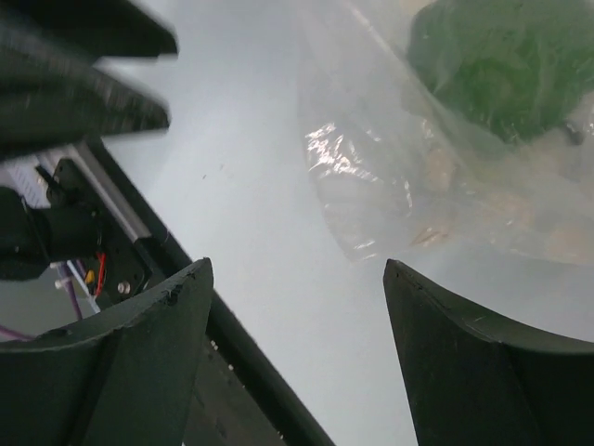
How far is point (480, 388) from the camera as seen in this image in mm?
70

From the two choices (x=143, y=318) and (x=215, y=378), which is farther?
(x=215, y=378)

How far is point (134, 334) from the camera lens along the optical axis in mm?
79

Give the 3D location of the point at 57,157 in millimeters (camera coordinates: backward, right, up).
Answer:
(-462, -313, 85)

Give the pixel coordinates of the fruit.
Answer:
(501, 65)

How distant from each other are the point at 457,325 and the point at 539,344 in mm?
18

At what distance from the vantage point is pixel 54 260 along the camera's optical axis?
0.378 meters

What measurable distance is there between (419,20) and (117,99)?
8.21 inches

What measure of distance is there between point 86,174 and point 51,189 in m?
0.064

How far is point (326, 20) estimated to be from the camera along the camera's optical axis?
0.285 meters

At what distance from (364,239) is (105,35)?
0.207 m

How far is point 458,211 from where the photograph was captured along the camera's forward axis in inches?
9.85

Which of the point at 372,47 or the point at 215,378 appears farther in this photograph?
the point at 215,378

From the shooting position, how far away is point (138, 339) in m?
0.082

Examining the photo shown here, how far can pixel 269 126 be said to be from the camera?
0.316 m

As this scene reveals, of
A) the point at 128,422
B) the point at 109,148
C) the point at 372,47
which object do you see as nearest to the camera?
the point at 128,422

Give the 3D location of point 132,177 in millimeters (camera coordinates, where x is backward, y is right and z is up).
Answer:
(-407, -189, 52)

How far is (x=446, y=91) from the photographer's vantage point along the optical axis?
0.240m
